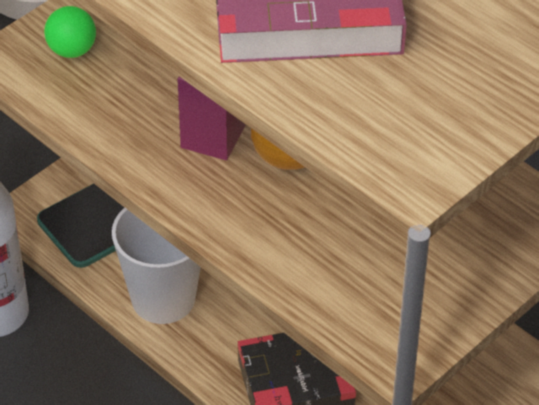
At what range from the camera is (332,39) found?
1.263 metres

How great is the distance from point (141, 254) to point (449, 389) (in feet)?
0.955

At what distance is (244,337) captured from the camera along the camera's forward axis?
1602 millimetres

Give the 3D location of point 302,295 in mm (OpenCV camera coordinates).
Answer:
(25, 69, 1384)

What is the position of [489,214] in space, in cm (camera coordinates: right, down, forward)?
(17.1, 0.9, 143.8)

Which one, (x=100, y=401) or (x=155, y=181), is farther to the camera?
(x=100, y=401)

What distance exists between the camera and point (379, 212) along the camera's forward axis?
1.190m

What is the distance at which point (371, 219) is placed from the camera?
1.434m

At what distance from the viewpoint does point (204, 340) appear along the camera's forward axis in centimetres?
160.0

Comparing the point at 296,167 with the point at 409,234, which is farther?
the point at 296,167

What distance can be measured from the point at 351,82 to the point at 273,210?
0.209 metres

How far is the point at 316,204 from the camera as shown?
1.444 meters

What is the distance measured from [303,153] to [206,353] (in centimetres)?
41.3

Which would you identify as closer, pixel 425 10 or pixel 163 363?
pixel 425 10

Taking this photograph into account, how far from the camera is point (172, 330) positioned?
5.271ft

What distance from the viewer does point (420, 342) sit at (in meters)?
1.356

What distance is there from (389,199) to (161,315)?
45.7cm
